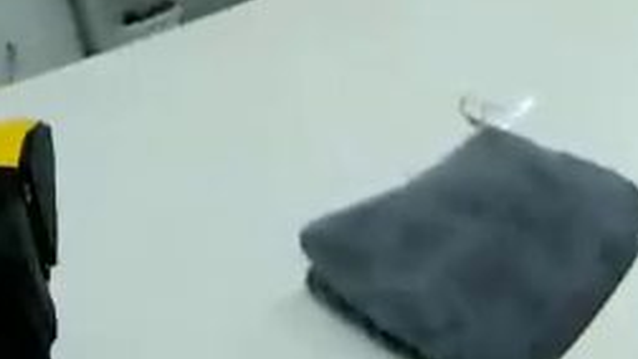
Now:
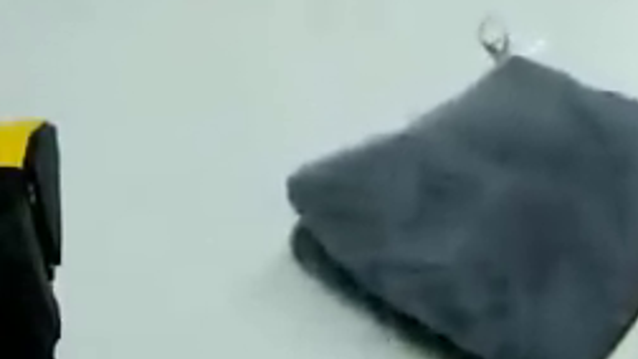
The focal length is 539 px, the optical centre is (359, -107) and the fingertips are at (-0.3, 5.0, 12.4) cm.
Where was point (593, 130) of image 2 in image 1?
[549, 187]
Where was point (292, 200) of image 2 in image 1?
[304, 249]
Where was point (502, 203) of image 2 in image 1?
[470, 245]
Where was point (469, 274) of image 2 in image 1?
[435, 299]
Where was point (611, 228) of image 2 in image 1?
[556, 264]
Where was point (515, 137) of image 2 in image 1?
[484, 195]
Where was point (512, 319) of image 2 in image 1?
[465, 331]
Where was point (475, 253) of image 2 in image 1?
[441, 284]
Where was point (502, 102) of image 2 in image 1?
[475, 167]
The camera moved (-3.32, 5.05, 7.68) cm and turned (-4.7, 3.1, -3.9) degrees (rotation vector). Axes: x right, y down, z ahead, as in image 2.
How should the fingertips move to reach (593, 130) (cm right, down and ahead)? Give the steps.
Match in image 1: (549, 187)
Lens distortion: large, but it mostly cancels out here
Without the rotation = (549, 187) rotated by (4.7, -3.1, 3.9) degrees = (492, 138)
Disparity in x = 492 − 593 = -101 px
Pixels from centre = 492 − 359 = 133 px
Depth = (focal length × move right − pixels from centre × move ahead) / disparity = (539 × (-3.32) − 133 × 7.68) / (-101) = (-1789.48 − 1021.44) / (-101) = -2810.92 / (-101) = 27.8 cm
Right of the camera ≈ 14.0 cm
Down from the camera ≈ 14.2 cm
Offset = (right, down, depth) − fingertips = (14.0, 14.2, 27.8) − (-0.3, 5.0, 12.4) = (14.3, 9.2, 15.4) cm
Would the fingertips close on that exact spot? no
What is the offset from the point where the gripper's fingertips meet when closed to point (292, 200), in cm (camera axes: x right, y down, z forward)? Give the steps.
Match in image 1: (304, 249)
Lens distortion: too large to triangulate
Depth ≈ 23.6 cm
Right of the camera ≈ -3.3 cm
Down from the camera ≈ 15.4 cm
Offset = (right, down, depth) − fingertips = (-3.3, 15.4, 23.6) − (-0.3, 5.0, 12.4) = (-3.0, 10.4, 11.2) cm
Would the fingertips close on that exact spot? no
